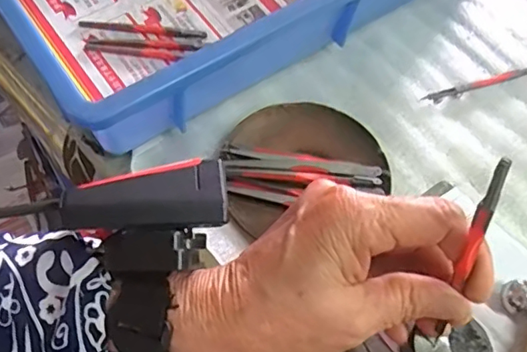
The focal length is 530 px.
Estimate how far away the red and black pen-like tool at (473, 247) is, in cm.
21.4
